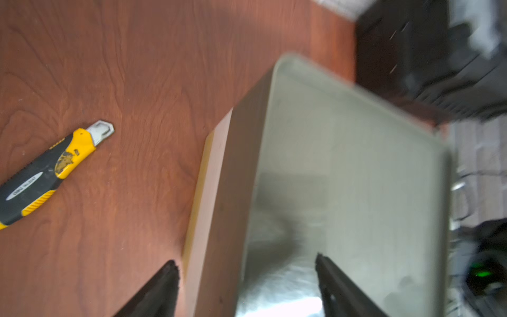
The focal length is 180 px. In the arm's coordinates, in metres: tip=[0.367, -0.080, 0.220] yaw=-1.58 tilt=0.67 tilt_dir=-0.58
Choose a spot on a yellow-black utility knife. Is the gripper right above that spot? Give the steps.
Yellow-black utility knife: pixel (49, 176)
Going straight down, the gripper lands at: (245, 258)
Error right in the picture ≈ -0.170 m
Error up in the picture ≈ 0.047 m
Picture right, in the arm's axes = (cos(yaw), sin(yaw)) = (cos(-1.58), sin(-1.58)) = (-0.009, -1.000)
Picture up, in the arm's axes = (-sin(yaw), cos(yaw)) = (1.000, -0.009)
Move = error right × picture right + error up × picture up = -0.170 × (-0.009, -1.000) + 0.047 × (1.000, -0.009) = (0.049, 0.170) m
Goal = tip + move = (0.367, -0.080) + (0.049, 0.170) = (0.416, 0.090) m
Length of the move = √(0.049² + 0.170²) = 0.177 m
Lined up (within 0.02 m)? 0.177 ≥ 0.02, so no
